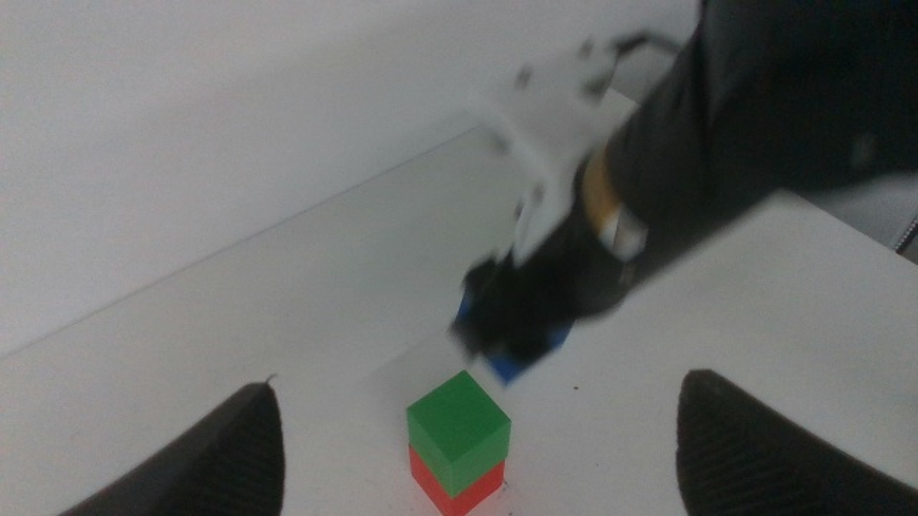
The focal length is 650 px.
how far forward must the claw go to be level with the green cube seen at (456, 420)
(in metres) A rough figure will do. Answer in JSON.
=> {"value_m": 0.26}
